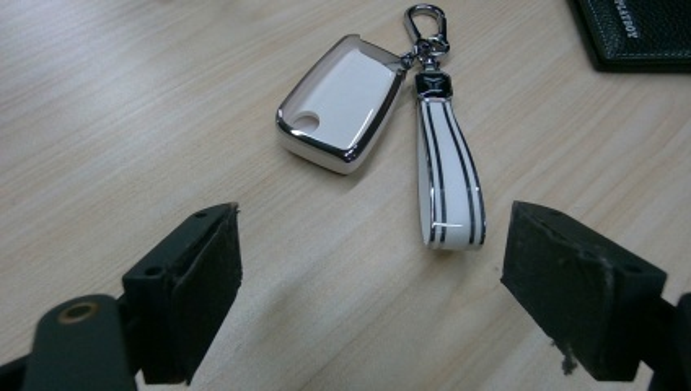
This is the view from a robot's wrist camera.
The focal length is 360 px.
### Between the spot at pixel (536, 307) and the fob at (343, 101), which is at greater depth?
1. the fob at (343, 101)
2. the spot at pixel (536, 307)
1. the fob at (343, 101)

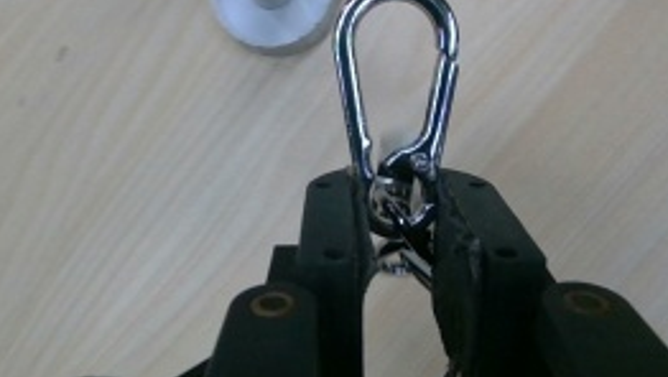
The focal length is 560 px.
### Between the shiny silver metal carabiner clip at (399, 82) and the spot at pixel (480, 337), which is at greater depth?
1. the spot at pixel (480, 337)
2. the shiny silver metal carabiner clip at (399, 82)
2. the shiny silver metal carabiner clip at (399, 82)

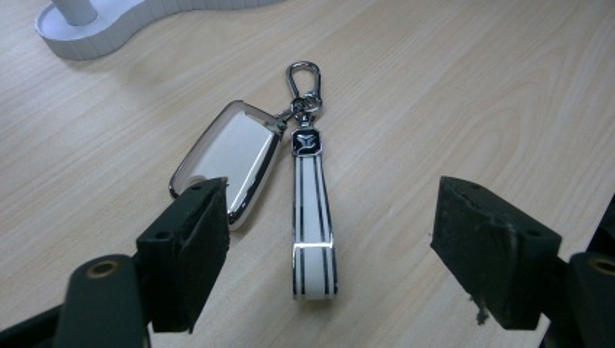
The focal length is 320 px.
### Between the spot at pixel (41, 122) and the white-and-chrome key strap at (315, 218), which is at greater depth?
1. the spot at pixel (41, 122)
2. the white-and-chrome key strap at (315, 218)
1. the spot at pixel (41, 122)

